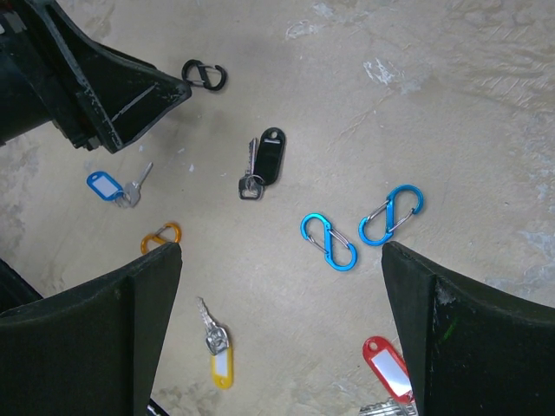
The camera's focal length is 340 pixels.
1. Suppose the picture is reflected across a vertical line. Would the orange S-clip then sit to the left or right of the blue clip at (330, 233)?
right
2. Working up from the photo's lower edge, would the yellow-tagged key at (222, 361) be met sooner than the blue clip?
yes
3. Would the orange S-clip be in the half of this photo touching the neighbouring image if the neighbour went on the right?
no
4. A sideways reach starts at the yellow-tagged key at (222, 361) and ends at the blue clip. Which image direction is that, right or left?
right
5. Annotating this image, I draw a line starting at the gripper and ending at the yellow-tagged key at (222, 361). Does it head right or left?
left
